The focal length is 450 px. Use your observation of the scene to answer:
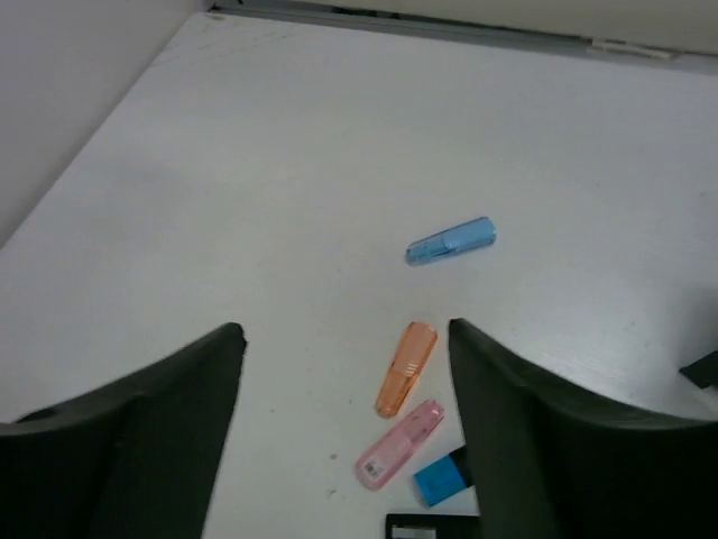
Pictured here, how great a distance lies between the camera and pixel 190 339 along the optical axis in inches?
17.71

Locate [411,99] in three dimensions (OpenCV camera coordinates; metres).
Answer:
(0.059, -0.204, 0.521)

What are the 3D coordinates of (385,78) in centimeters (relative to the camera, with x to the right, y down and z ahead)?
(3.0, -24.1, 54.7)

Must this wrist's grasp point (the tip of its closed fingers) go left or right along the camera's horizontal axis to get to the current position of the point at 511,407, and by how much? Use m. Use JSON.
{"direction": "right", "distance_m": 0.035}

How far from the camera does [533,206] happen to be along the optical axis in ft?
1.387

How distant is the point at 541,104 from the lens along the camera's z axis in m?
0.472

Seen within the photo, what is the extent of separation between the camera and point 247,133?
0.562 metres

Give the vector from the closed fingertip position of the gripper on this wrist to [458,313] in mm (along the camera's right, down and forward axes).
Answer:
(92, 17, 246)

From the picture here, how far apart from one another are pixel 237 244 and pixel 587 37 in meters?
0.468

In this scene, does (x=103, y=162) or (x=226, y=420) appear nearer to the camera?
(x=226, y=420)

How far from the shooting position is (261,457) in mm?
382

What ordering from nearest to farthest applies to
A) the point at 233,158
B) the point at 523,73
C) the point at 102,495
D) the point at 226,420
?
the point at 102,495, the point at 226,420, the point at 523,73, the point at 233,158

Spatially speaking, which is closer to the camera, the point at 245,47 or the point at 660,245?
the point at 660,245

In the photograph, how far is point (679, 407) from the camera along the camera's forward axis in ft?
1.064

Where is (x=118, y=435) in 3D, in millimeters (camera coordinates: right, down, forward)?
(-40, 27, 73)

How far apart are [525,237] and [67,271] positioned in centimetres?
52.4

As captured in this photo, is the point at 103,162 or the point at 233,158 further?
the point at 103,162

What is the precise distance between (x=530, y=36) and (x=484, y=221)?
0.274 m

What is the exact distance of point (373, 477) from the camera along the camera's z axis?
347 mm

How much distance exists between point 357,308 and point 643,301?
24.3 centimetres

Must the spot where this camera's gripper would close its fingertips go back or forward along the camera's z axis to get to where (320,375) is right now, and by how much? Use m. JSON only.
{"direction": "forward", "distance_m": 0.252}

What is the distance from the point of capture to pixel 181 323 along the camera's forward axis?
46.0 centimetres

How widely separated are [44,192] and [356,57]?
475 mm

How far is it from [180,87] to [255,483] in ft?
1.804

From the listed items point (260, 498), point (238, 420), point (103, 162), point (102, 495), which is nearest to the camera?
point (102, 495)

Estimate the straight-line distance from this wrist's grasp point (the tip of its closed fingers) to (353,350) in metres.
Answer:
0.259

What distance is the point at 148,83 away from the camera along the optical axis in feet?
2.175
